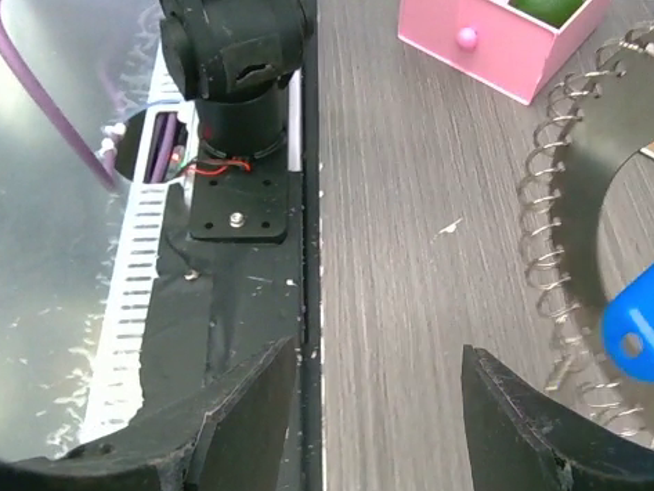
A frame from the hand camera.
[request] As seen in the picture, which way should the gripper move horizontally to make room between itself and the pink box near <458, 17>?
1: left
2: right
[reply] 1
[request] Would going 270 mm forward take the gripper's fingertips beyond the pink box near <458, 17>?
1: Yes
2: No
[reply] 2
